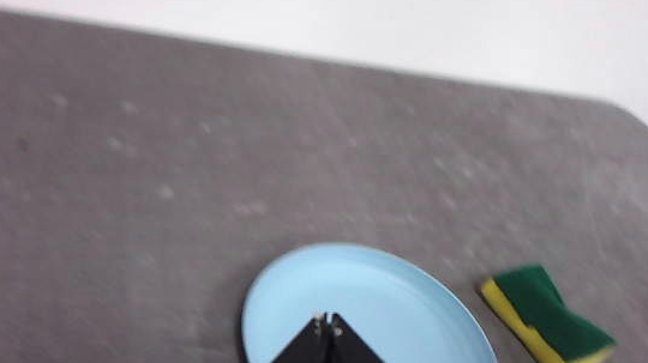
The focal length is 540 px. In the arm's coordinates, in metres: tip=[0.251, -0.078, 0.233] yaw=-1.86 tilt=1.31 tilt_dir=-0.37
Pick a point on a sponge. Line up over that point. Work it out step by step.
Sponge: pixel (546, 320)
Where the gripper would land: below the image
Gap right in the image ≈ 0.249 m
Gap up in the image ≈ 0.238 m
Image right, in the arm's axes = (cos(yaw), sin(yaw)) = (cos(-1.86), sin(-1.86)) = (-0.285, -0.958)
Image up, in the arm's axes = (-sin(yaw), cos(yaw)) = (0.958, -0.285)
Move = gap right · image right + gap up · image up = 0.249 · (-0.285, -0.958) + 0.238 · (0.958, -0.285) = (0.157, -0.306) m
New position = tip + move = (0.251, -0.078) + (0.157, -0.306) = (0.408, -0.384) m
Length of the move = √(0.157² + (-0.306)²) = 0.344 m
Lined up before the move (within 0.02 m)? 0.344 ≥ 0.02, so no
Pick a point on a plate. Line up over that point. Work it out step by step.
Plate: pixel (414, 331)
Where the gripper would land: below the image
Gap right in the image ≈ 0.136 m
Gap up in the image ≈ 0.217 m
Image right, in the arm's axes = (cos(yaw), sin(yaw)) = (cos(-1.86), sin(-1.86)) = (-0.285, -0.958)
Image up, in the arm's axes = (-sin(yaw), cos(yaw)) = (0.958, -0.285)
Move = gap right · image right + gap up · image up = 0.136 · (-0.285, -0.958) + 0.217 · (0.958, -0.285) = (0.169, -0.192) m
New position = tip + move = (0.251, -0.078) + (0.169, -0.192) = (0.420, -0.270) m
Length of the move = √(0.169² + (-0.192)²) = 0.256 m
Lined up before the move (within 0.02 m)? 0.256 ≥ 0.02, so no
